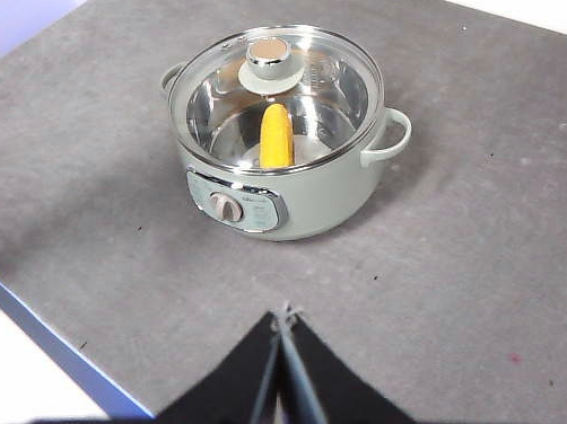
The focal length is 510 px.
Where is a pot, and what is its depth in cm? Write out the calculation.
Position in the image: (289, 199)
Edge pixels: (188, 185), (381, 74)
Apparent size = sqrt((381 - 188)^2 + (185 - 74)^2) = 223 px
True size: about 24.3 cm
Distance from the camera = focal length * true size / apparent size = 510 * 24.3 / 223 = 55.6 cm
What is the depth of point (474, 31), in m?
0.799
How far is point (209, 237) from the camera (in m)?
0.621
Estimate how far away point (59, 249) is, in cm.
63.1
